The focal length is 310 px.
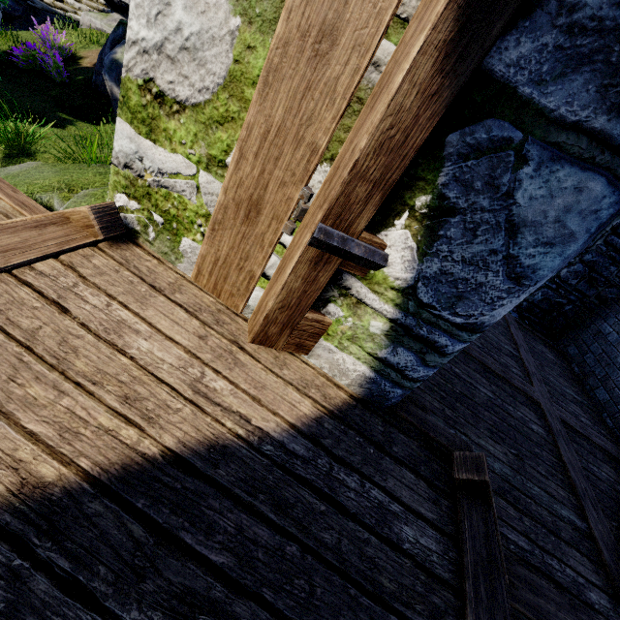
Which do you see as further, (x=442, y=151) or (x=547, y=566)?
(x=547, y=566)

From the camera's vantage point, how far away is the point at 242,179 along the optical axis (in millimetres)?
1642

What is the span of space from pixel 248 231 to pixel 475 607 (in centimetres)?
215

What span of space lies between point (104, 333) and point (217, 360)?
56cm

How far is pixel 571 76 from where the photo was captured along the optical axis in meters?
1.08

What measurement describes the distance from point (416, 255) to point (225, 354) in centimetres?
117

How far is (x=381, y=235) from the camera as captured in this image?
1.55m

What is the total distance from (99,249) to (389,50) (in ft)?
6.09

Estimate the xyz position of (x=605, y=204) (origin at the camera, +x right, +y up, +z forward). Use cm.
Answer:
(117, 41, 122)

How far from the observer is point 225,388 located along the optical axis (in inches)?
63.9

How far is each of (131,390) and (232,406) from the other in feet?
1.53

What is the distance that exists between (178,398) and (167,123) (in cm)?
143

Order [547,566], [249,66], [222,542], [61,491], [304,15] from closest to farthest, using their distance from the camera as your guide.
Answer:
[61,491] → [222,542] → [304,15] → [249,66] → [547,566]

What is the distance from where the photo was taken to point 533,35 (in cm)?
107

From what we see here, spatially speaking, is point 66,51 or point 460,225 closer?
point 460,225

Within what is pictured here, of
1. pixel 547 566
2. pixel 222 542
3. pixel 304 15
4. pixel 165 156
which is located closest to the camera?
pixel 222 542

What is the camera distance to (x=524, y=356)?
5.61 metres

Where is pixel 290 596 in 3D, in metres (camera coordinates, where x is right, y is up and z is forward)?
(-0.07, -1.06, 1.15)

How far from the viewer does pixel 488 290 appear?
1.50 metres

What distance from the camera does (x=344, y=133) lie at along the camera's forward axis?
1396 millimetres

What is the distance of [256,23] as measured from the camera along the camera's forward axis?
1.32m

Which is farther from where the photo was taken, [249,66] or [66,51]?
[66,51]

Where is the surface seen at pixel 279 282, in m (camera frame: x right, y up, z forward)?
(-0.16, 0.15, 1.66)
